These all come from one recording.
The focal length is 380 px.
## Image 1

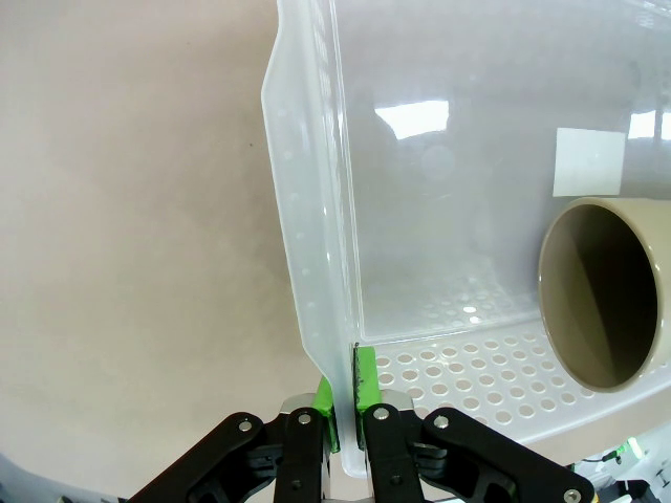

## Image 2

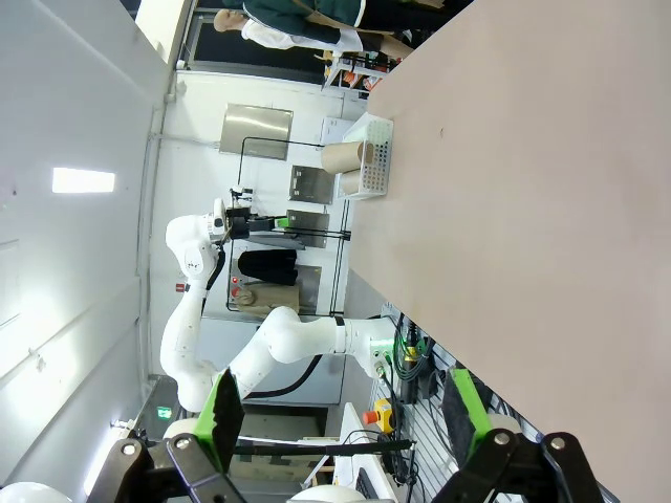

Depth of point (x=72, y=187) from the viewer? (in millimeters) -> Around 2129 mm
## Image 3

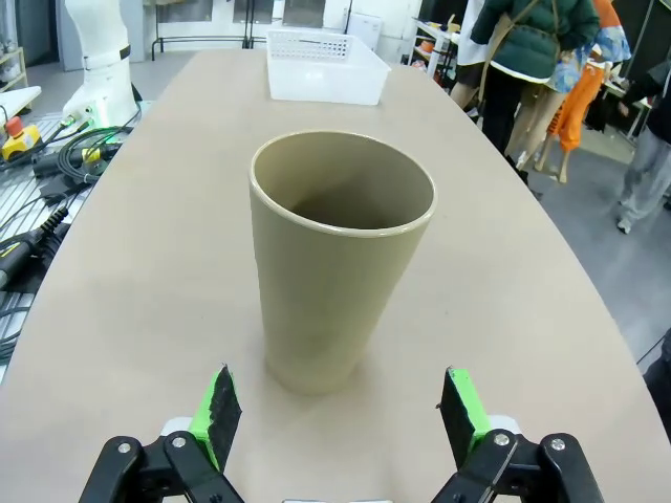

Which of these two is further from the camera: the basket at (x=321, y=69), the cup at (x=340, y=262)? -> The basket
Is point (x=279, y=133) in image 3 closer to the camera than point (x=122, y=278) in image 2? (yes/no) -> Yes
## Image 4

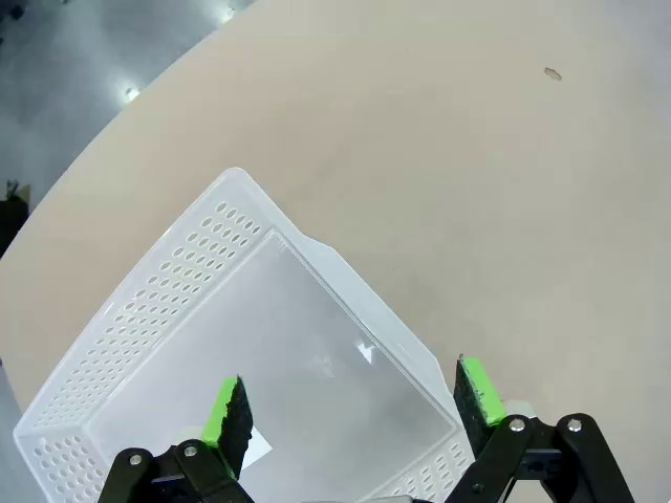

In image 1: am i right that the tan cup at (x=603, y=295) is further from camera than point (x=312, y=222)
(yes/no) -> Yes
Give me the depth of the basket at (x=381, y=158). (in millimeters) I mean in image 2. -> Around 906 mm
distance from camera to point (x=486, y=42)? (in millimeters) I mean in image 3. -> Around 1655 mm
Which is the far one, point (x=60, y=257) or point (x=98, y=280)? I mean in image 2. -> Point (x=98, y=280)
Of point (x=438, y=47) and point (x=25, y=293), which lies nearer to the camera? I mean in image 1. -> Point (x=438, y=47)
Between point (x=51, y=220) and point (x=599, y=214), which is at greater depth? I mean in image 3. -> Point (x=599, y=214)
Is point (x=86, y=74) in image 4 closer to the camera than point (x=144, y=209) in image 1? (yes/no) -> No
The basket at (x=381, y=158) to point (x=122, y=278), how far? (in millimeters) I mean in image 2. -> Around 3260 mm
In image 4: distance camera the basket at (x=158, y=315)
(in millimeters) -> Around 239 mm
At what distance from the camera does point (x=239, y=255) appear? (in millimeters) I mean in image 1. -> Around 179 mm
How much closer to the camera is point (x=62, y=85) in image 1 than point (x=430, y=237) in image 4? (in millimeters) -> 108 mm
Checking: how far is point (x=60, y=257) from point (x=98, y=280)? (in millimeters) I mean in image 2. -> Around 734 mm
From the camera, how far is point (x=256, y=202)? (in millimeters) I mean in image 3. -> Around 154 mm
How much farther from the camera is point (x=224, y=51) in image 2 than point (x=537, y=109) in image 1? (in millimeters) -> 3668 mm
